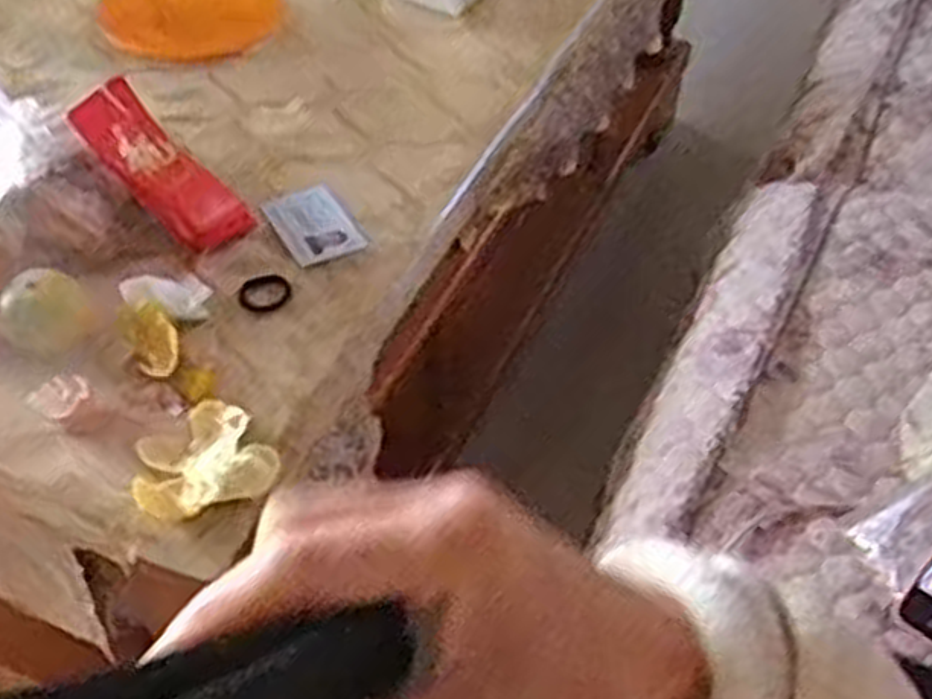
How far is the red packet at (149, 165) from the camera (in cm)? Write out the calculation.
Edges: (87, 94), (229, 244)
True size ~ 15.1 cm
Size in pixels = sqrt((229 - 87)**2 + (244 - 94)**2) = 207 px
Focal length ~ 1170 px
Distance = focal length * true size / size in pixels = 1170 * 15.1 / 207 = 85.3 cm
